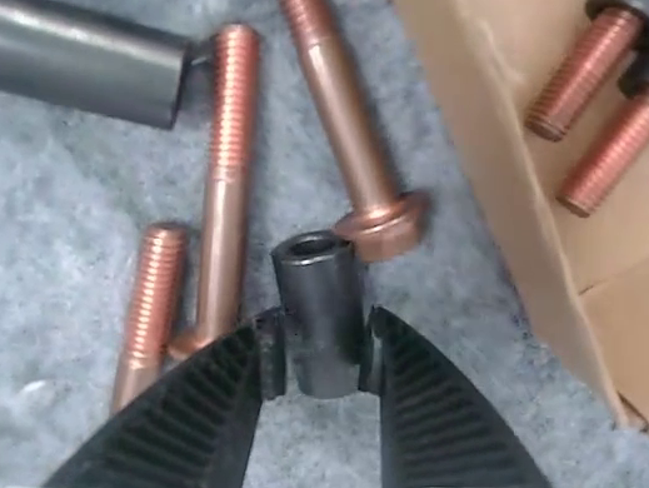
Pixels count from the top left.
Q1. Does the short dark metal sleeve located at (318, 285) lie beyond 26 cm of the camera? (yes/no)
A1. no

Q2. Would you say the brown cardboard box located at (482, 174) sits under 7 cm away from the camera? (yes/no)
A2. no

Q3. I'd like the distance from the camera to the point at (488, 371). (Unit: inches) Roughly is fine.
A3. roughly 6 in

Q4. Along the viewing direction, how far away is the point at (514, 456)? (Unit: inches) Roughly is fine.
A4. roughly 3 in

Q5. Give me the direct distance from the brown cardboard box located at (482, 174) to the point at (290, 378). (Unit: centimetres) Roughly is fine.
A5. roughly 7 cm

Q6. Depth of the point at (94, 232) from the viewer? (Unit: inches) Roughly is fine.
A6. roughly 5 in

